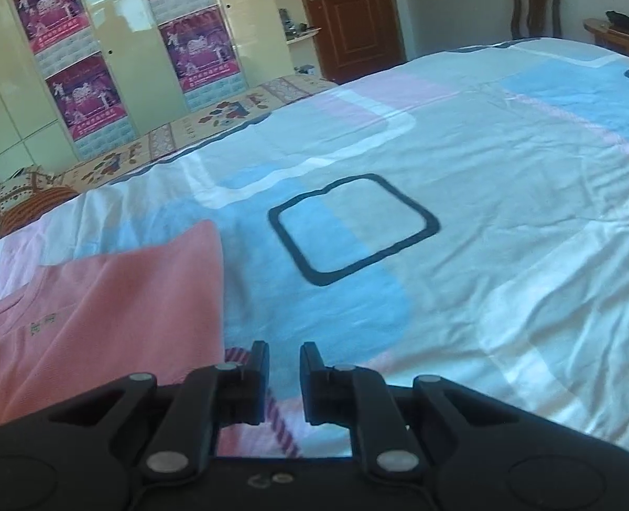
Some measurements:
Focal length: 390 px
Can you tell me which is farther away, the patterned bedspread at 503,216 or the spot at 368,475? The farther one is the patterned bedspread at 503,216.
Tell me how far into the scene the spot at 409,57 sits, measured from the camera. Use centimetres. About 314.5 cm.
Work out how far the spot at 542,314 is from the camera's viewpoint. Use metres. Roughly 0.199 m from the viewpoint.
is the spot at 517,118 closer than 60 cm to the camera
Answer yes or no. yes
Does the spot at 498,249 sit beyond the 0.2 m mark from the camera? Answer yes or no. yes
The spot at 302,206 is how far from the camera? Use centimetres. Around 32.9 cm.
